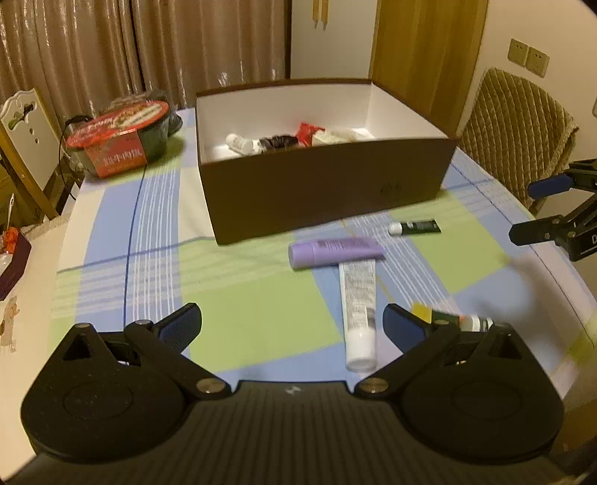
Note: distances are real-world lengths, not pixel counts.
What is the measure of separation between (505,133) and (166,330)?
106.3 centimetres

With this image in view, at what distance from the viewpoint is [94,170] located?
1.288 feet

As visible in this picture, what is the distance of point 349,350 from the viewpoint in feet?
0.74

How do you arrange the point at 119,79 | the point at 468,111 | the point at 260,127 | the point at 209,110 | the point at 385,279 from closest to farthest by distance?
the point at 385,279 < the point at 209,110 < the point at 260,127 < the point at 468,111 < the point at 119,79

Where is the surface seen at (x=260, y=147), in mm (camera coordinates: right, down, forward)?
(-47, -129, 379)

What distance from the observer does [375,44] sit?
0.65 metres

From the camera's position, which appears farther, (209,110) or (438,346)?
(209,110)

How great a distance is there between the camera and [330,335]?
258 mm

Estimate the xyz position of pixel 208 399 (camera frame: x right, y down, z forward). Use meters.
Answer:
(-0.020, 0.038, 0.056)

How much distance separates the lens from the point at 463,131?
876 millimetres

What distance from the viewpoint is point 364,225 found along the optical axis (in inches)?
14.19

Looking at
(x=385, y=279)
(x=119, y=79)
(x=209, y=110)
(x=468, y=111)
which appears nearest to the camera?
(x=385, y=279)

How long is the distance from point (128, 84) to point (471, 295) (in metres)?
1.63

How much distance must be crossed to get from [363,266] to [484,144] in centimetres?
88.1

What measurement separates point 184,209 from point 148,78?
1.26 m

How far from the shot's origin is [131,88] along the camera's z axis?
1.14m

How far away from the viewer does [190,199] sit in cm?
38.9

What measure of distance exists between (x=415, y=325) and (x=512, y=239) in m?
0.15

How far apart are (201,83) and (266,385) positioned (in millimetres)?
1628

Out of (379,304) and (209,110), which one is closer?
(379,304)

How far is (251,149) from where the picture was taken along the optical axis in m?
0.47

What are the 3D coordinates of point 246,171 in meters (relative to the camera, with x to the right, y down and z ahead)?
(-0.046, -0.066, 0.267)

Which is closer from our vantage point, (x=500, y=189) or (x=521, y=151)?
(x=500, y=189)
